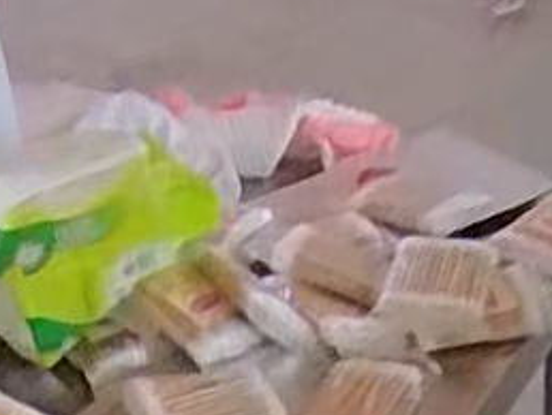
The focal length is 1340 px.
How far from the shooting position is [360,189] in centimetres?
95.1

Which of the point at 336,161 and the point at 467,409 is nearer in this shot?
the point at 467,409

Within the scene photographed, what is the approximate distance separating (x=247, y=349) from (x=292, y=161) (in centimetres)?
28.8

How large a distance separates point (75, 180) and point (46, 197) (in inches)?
0.76

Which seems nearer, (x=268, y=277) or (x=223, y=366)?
(x=223, y=366)

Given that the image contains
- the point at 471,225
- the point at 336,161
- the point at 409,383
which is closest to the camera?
the point at 409,383

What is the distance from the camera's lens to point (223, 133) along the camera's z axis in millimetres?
999

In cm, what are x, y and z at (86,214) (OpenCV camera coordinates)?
(-10.3, 0.4, 72.8)

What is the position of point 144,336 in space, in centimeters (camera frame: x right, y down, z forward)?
(-7.3, 7.1, 73.3)

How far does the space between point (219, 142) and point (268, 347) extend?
27.8 centimetres

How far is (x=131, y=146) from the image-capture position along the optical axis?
2.531 ft

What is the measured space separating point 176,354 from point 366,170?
0.294 meters

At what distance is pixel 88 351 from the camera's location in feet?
2.400

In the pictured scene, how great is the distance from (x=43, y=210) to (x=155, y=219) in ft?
0.200

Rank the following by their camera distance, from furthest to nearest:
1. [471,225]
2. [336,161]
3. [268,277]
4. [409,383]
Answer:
[336,161], [471,225], [268,277], [409,383]

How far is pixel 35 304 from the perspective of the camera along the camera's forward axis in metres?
0.709

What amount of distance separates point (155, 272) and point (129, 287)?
1.8cm

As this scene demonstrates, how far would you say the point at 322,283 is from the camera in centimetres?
78.1

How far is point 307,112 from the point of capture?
989mm

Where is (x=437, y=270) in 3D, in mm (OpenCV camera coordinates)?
(95, 37, 784)

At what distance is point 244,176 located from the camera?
1.012 meters

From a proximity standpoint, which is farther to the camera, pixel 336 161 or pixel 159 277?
pixel 336 161

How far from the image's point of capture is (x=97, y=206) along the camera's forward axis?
28.68 inches
